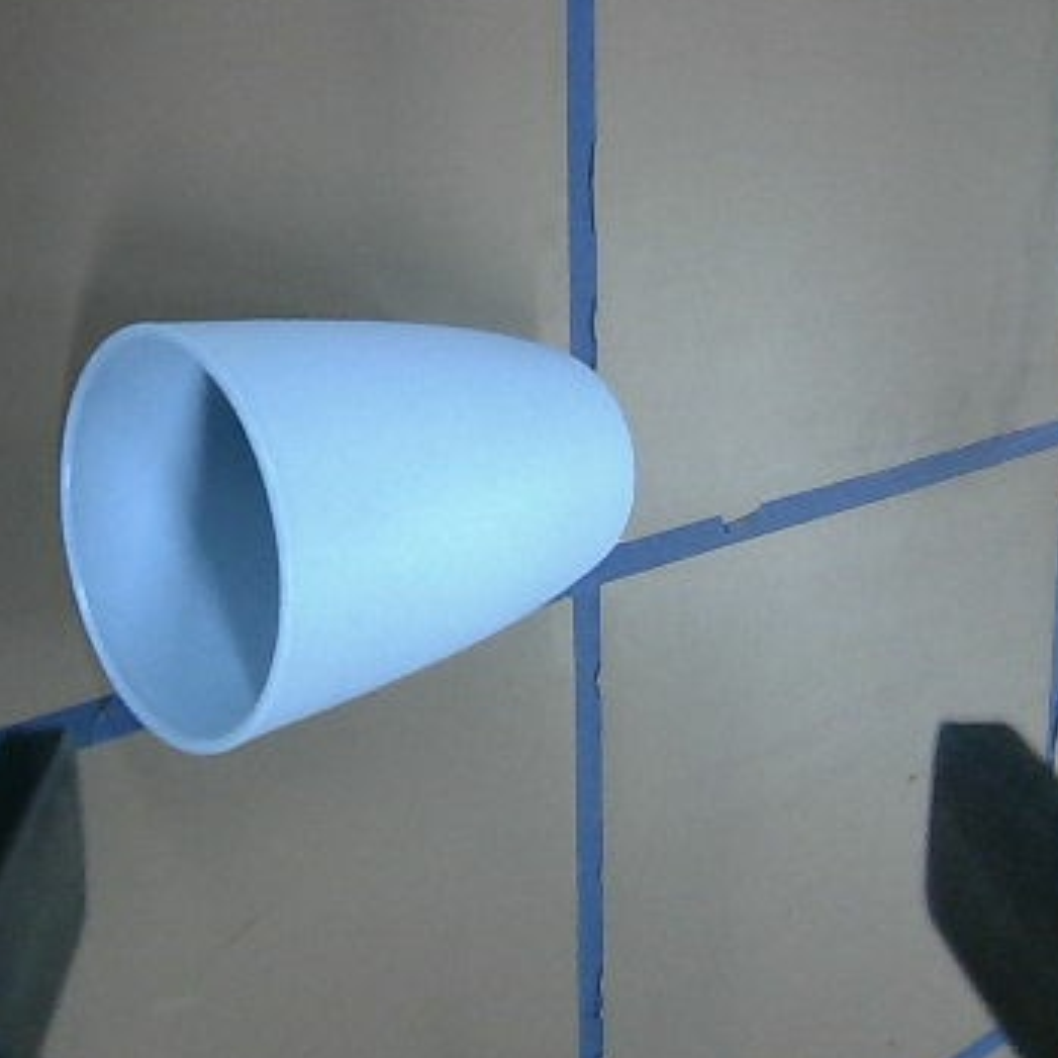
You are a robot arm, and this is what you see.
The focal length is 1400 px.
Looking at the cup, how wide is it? Approx. 7.0 cm.
